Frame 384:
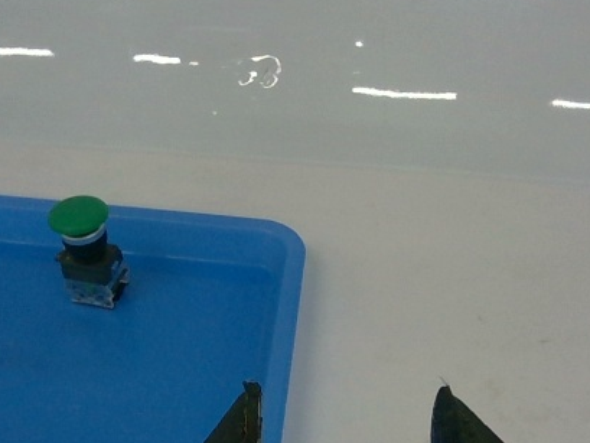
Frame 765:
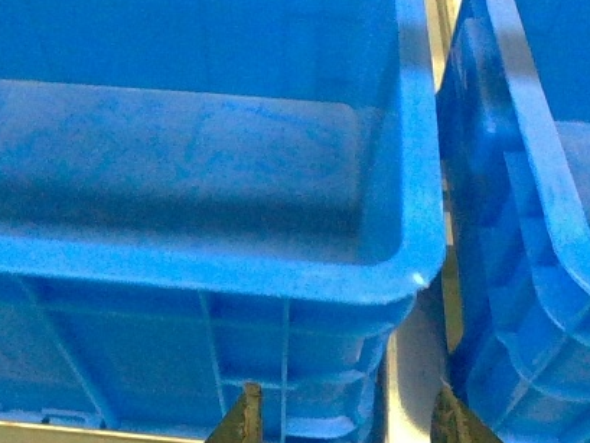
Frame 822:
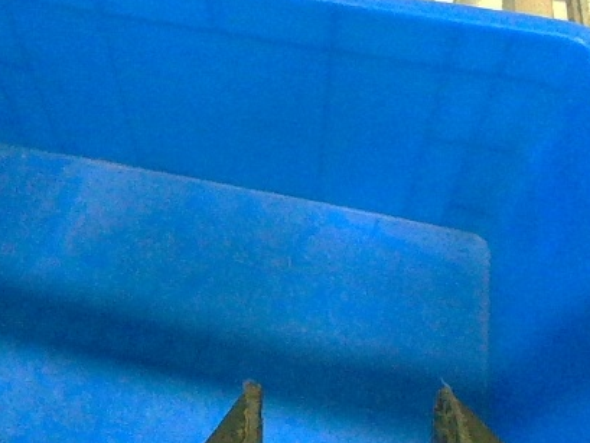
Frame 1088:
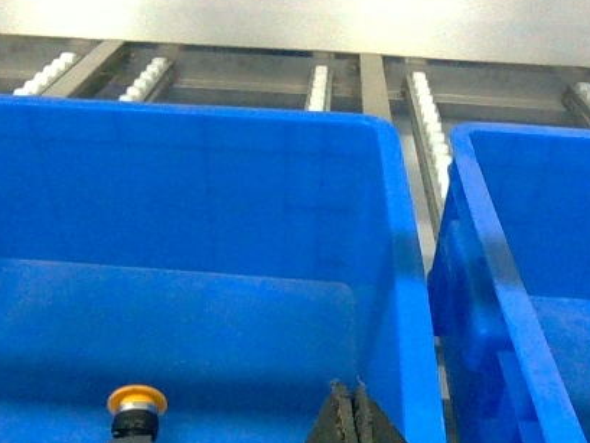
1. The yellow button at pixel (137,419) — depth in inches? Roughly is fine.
14
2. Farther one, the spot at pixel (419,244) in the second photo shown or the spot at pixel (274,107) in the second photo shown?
spot at pixel (274,107) in the second photo shown
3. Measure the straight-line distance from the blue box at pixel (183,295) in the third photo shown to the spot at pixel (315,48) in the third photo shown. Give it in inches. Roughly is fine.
7
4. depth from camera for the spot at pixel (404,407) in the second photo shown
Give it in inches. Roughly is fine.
12
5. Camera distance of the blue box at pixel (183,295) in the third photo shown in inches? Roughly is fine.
15
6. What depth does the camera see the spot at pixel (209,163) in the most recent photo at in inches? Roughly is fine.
19
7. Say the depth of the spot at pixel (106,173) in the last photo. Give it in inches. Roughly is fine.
19
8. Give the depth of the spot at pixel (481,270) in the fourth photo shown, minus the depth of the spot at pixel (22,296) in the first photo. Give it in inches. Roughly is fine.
-4
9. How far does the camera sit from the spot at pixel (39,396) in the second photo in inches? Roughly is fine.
11
